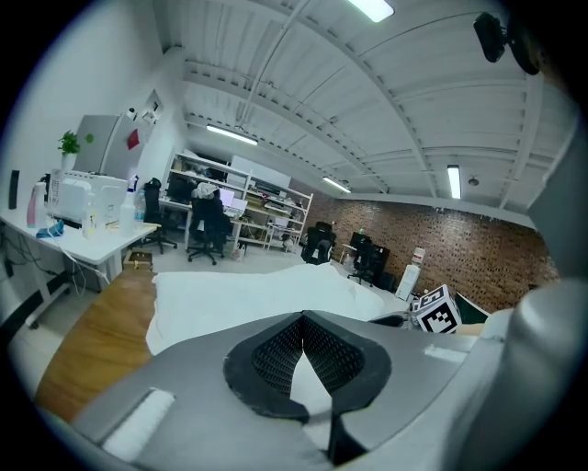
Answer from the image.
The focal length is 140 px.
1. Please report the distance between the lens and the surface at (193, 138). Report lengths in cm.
Roughly 266.9 centimeters from the viewpoint.
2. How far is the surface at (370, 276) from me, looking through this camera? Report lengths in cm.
Close to 346.0 centimeters.
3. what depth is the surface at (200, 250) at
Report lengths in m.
2.035 meters, roughly.
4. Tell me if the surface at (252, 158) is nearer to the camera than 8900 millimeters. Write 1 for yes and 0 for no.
1
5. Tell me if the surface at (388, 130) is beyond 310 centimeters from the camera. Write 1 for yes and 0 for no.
0
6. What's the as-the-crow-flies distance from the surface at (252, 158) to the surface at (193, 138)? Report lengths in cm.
Straight line: 173.4 centimeters.
